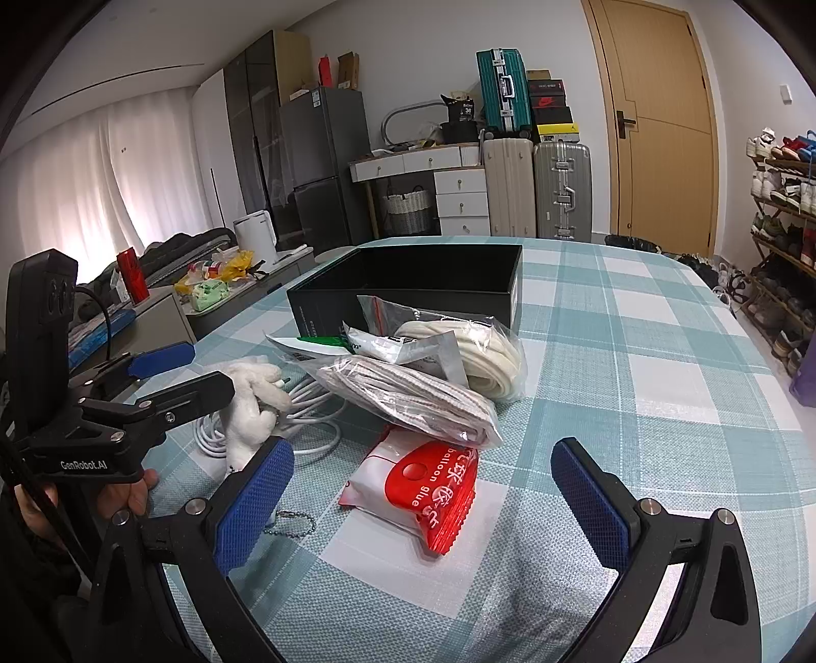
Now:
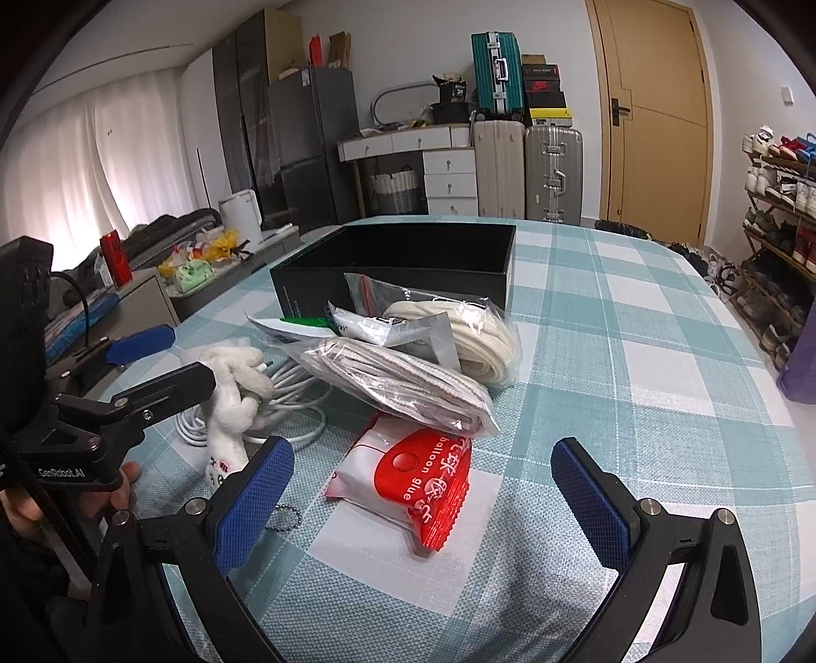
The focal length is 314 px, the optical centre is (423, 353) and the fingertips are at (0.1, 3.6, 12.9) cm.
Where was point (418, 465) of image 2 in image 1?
[427, 474]
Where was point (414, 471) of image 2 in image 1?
[422, 480]
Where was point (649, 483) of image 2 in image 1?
[652, 491]
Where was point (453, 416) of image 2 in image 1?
[459, 428]
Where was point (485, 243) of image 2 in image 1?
[491, 263]
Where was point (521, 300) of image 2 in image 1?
[530, 318]
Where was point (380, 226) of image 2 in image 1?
[391, 248]
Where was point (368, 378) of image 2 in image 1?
[380, 393]
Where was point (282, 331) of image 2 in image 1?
[298, 349]
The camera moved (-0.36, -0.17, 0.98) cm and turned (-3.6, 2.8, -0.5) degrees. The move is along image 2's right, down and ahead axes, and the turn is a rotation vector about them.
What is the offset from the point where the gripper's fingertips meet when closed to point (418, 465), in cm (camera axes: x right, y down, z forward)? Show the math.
Same point in image 1: (427, 474)
Lens distortion: too large to triangulate
Depth ≈ 13.2 cm
Right of the camera ≈ -0.2 cm
Down from the camera ≈ 4.9 cm
Offset = (right, down, depth) - fingertips = (-0.2, 4.9, 13.2) - (0.1, 3.6, 12.9) = (-0.3, 1.3, 0.3) cm
Would the fingertips close on that exact spot? maybe
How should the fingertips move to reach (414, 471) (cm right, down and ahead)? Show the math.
Same point in image 1: (422, 480)
Lens distortion: small
Without the rotation = (422, 480) rotated by (3.6, -2.8, 0.5) degrees = (406, 458)
Parallax in y = 458 - 471 = -13 px
Pixels from centre = 458 - 353 = 105 px
Depth = (focal length × move down - pixels from centre × move ahead) / parallax = (314 × (-0.17) - 105 × 0.98) / (-13) = (-53.38 - 102.9) / (-13) = -156.28 / (-13) = 12.0 cm
Right of the camera ≈ -0.4 cm
Down from the camera ≈ 4.7 cm
Offset = (right, down, depth) - fingertips = (-0.4, 4.7, 12.0) - (0.1, 3.6, 12.9) = (-0.5, 1.1, -0.9) cm
Would the fingertips close on that exact spot? yes
